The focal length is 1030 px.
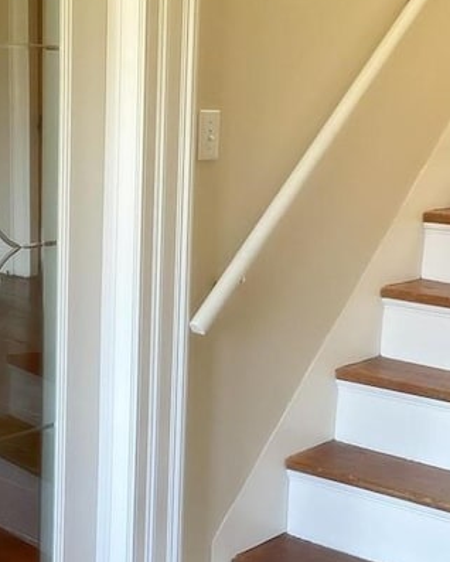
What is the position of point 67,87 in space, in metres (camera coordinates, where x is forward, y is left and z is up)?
(1.96, 0.30, 0.37)

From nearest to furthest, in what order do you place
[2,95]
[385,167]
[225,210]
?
1. [2,95]
2. [225,210]
3. [385,167]

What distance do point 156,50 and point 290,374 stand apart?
0.93 meters

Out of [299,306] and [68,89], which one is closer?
[68,89]

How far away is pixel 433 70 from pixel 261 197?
81cm

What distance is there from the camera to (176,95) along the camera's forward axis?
2.04 m

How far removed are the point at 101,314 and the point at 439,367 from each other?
1033 millimetres

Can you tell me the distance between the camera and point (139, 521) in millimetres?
2156

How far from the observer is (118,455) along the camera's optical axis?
7.05 ft

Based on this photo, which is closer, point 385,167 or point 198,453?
point 198,453

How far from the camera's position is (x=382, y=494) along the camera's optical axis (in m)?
2.40

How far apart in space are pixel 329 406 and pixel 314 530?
319 millimetres

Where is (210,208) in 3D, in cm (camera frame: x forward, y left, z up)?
(221, 3, 16)

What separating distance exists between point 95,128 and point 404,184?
111 cm

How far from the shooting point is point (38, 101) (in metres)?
1.95

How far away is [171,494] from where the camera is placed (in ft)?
7.25

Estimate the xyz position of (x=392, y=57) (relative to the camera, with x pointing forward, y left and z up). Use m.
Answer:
(2.64, -0.43, 0.58)

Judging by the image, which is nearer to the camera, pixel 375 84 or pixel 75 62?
pixel 75 62

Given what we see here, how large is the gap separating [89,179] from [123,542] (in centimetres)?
77

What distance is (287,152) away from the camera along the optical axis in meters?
2.39

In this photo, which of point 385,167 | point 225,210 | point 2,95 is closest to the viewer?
point 2,95

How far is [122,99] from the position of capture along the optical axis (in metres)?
2.01

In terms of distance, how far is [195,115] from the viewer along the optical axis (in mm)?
2089
